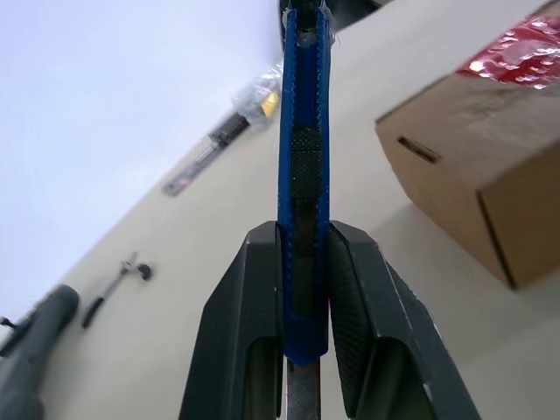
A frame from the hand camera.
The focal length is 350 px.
1. What's the camera's distance to the spot at x=38, y=315? Answer in centimeters. No need to be exact. Number only.
40
2. Quick check: how far is the spot at x=33, y=397 from the spot at x=353, y=269? Answer in centimeters. No need to be exact. Number only.
36
3. Distance to the spot at x=546, y=97 exceeds distance to the spot at x=321, y=257 by how much? Answer in centimeters. No need to be exact. Number only.
6
4. Estimate, in the real 3D scene, the distance from the spot at x=321, y=257 to the spot at x=38, y=315. Answer in centimeters. No need to be exact. Number only.
44
5. From the camera, how far is the spot at x=542, y=55? Answer in centimeters. No need to be exact. Number only.
16
6. How far from the camera would you say the spot at x=33, y=397 is? Answer in centimeters. No need to be exact. Number only.
30
